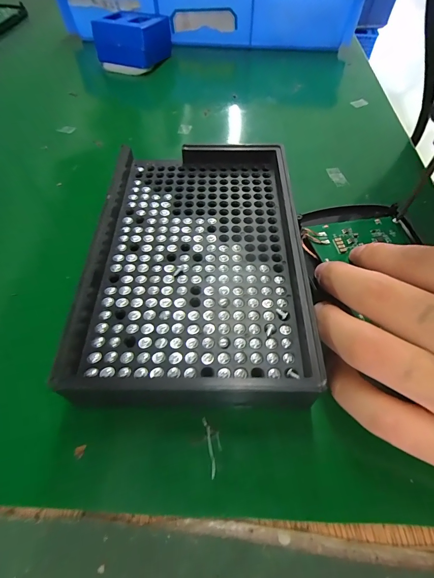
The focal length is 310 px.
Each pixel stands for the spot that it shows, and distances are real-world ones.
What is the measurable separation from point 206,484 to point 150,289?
76 mm

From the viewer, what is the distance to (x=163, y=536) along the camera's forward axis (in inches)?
3.87

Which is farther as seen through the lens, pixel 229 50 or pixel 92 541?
pixel 229 50

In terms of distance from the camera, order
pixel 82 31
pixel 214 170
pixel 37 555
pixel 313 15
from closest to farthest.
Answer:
pixel 37 555 < pixel 214 170 < pixel 313 15 < pixel 82 31

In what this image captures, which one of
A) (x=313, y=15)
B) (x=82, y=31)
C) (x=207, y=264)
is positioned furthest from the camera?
(x=82, y=31)

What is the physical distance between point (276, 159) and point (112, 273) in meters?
0.110

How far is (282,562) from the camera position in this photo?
95mm

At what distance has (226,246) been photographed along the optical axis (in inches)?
5.78

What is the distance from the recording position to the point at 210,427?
0.377ft

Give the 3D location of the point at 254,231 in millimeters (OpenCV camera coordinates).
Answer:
(18, -28, 152)

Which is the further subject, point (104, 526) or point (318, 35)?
point (318, 35)

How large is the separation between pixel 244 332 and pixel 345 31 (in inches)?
12.79

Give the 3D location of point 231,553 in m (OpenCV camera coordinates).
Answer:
(0.005, 0.081, 0.096)

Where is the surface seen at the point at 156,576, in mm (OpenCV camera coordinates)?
(-18, 85, 93)

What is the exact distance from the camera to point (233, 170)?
0.179 meters

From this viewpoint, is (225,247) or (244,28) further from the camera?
(244,28)

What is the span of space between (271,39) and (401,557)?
0.383m

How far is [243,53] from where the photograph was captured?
1.036 ft

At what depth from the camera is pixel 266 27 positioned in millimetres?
293

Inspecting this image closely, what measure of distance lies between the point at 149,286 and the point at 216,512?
0.280 ft

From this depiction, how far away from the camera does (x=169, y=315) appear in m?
0.127

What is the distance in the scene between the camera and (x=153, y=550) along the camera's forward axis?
9.6 cm

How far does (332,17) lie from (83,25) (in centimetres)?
23.7
